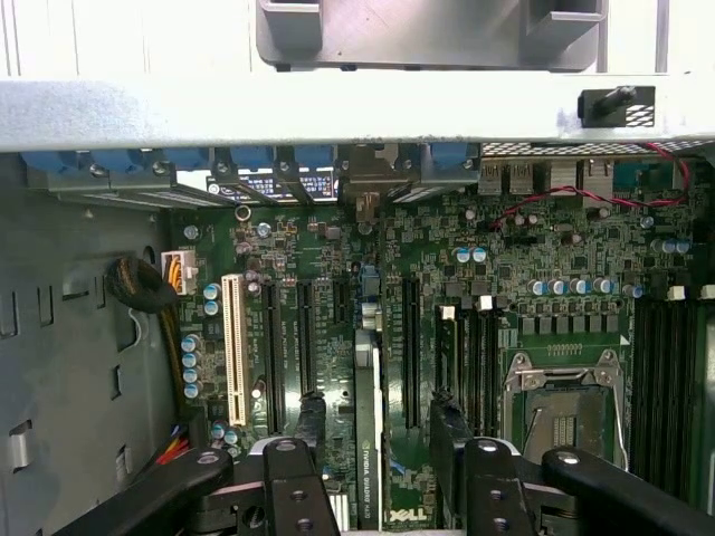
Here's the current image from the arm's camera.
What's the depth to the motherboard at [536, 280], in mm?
258 millimeters
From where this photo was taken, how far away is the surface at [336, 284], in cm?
25.6 centimeters
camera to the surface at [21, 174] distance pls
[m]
0.141 meters
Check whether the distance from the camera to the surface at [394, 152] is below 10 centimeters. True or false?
False
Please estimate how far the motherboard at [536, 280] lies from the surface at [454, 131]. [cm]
17.7 centimeters
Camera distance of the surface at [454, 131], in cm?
10.6 centimeters
